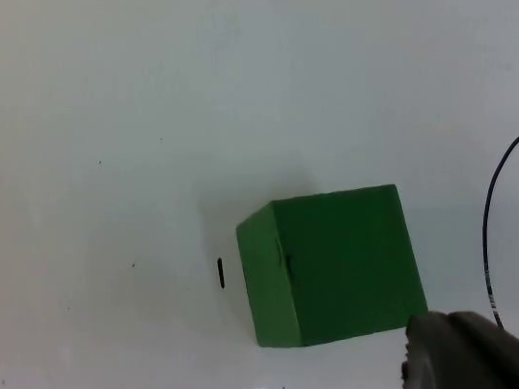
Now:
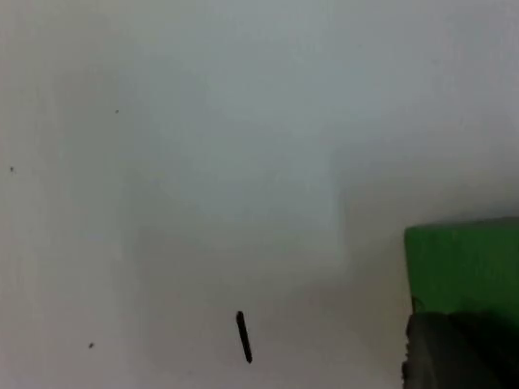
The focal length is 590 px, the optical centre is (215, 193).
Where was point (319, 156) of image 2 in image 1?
[274, 178]
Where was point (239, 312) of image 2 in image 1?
[219, 258]
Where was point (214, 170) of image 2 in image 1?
[212, 178]
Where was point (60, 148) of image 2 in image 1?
[125, 153]
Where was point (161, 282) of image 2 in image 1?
[176, 237]
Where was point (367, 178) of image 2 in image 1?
[300, 194]
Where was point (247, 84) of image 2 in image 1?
[235, 133]
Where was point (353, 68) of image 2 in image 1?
[296, 132]
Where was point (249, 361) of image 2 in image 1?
[223, 289]
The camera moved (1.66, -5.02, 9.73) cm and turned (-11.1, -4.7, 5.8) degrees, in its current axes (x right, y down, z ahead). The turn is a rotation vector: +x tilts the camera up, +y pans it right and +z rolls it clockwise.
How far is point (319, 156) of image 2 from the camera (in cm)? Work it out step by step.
Same point in image 1: (274, 178)
Lens distortion: small
With the camera's turn undone = (274, 178) rotated by (11.1, 4.7, -5.8) degrees = (318, 52)
Disparity in y = 52 - 156 = -104 px
Pixels from centre = 52 - 193 = -141 px
Depth = (focal length * move down - pixels from centre * move ahead) / disparity = (590 * (-5.02) - (-141) * 9.73) / (-104) = (-2961.8 - (-1371.93)) / (-104) = -1589.87 / (-104) = 15.3 cm
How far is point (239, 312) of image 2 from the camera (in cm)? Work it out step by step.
Same point in image 1: (219, 258)
Lens distortion: small
With the camera's turn undone = (219, 258) rotated by (11.1, 4.7, -5.8) degrees = (268, 140)
Disparity in y = 140 - 312 = -172 px
Pixels from centre = 140 - 193 = -53 px
Depth = (focal length * move down - pixels from centre * move ahead) / disparity = (590 * (-5.02) - (-53) * 9.73) / (-172) = (-2961.8 - (-515.69)) / (-172) = -2446.11 / (-172) = 14.2 cm
